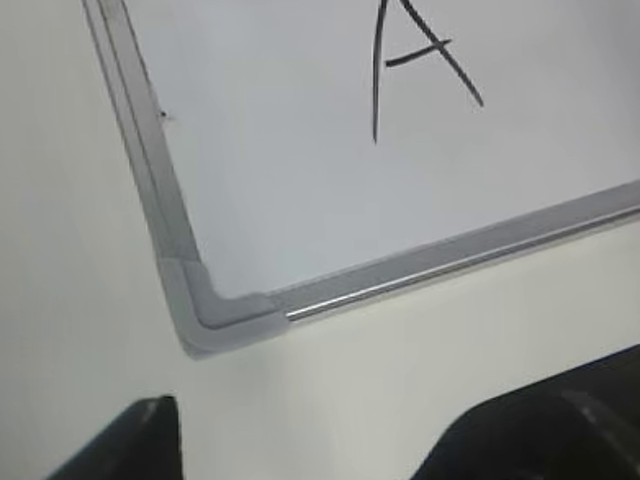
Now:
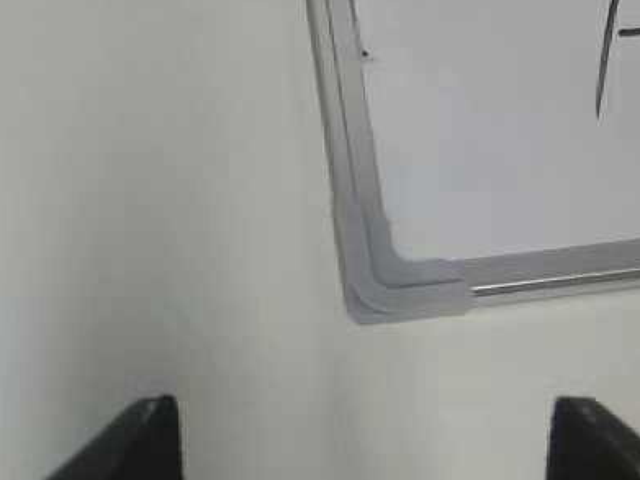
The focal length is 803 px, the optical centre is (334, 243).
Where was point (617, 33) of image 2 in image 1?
[384, 64]
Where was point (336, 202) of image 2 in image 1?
[157, 257]
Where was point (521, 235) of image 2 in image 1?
[321, 260]
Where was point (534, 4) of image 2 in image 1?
[308, 47]
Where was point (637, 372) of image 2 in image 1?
[429, 360]
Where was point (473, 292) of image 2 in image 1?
[288, 318]
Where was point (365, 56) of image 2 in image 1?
[164, 116]
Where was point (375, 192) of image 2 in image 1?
[191, 243]
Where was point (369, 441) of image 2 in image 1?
[216, 462]
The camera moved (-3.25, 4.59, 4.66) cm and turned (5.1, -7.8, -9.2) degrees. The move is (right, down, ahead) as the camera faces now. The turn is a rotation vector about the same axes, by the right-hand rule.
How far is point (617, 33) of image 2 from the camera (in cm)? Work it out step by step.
Match in image 1: (384, 64)
Lens distortion: small
Without the rotation = (384, 64) rotated by (-5.1, 7.8, 9.2) degrees = (516, 154)
Shift in y = 154 - 33 = 121 px
Pixels from centre = 154 - 243 = -89 px
Depth = (focal length * move down - pixels from centre * move ahead) / shift = (803 * 4.59 - (-89) * 4.66) / 121 = (3685.77 - (-414.74)) / 121 = 4100.51 / 121 = 33.9 cm
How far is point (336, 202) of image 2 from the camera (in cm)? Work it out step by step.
Match in image 1: (157, 257)
Lens distortion: small
Without the rotation = (157, 257) rotated by (-5.1, 7.8, 9.2) degrees = (262, 308)
Shift in y = 308 - 202 = 106 px
Pixels from centre = 308 - 243 = 65 px
Depth = (focal length * move down - pixels from centre * move ahead) / shift = (803 * 4.59 - 65 * 4.66) / 106 = (3685.77 - 302.9) / 106 = 3382.87 / 106 = 31.9 cm
